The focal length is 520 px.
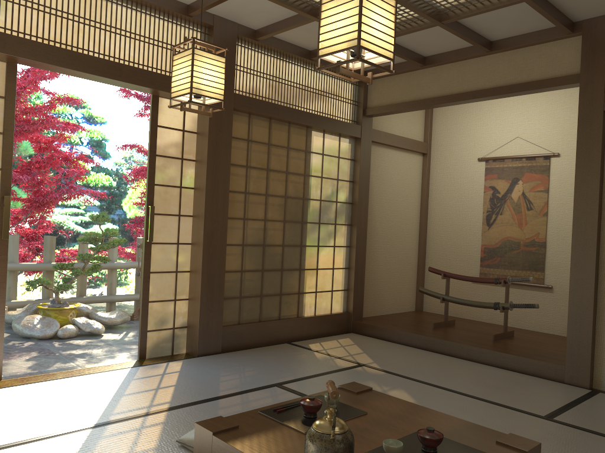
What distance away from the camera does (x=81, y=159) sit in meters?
7.40

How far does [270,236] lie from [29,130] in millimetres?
3589

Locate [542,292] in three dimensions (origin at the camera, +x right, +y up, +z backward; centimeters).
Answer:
(268, -74, -586)

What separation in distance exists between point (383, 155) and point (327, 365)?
9.53 feet

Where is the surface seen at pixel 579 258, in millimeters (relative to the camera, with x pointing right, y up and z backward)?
(2248, -257, -4256)

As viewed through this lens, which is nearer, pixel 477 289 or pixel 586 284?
pixel 586 284

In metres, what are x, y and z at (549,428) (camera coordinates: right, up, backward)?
(1.54, -1.26, -3.25)

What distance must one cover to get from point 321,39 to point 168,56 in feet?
8.75

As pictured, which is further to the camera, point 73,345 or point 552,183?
point 552,183

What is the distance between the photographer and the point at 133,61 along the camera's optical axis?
13.7 feet

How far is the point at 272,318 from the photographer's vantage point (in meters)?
5.27

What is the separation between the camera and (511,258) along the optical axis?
6.10 metres

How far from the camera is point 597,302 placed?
422 cm

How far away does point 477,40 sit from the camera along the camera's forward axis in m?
4.70

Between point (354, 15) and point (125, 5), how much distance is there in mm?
2824

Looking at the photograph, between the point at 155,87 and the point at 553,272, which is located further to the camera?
the point at 553,272

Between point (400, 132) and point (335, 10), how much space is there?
4.71 meters

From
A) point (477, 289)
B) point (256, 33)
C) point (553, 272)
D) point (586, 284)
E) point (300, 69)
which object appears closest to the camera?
point (586, 284)

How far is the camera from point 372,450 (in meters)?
1.98

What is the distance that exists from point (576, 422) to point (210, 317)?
2919 mm

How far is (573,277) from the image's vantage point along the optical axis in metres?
4.28

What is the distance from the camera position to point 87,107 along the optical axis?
33.0ft

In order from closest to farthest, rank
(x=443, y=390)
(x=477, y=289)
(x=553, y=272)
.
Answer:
(x=443, y=390) < (x=553, y=272) < (x=477, y=289)
